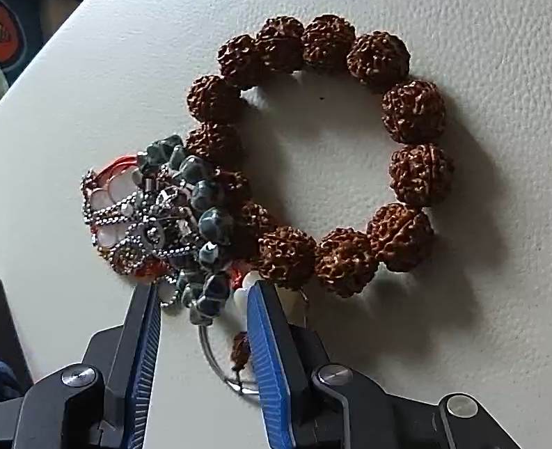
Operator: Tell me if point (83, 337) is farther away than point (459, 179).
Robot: Yes.
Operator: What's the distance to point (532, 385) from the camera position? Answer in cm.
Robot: 10.2 centimetres.
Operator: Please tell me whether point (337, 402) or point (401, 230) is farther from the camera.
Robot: Point (401, 230).
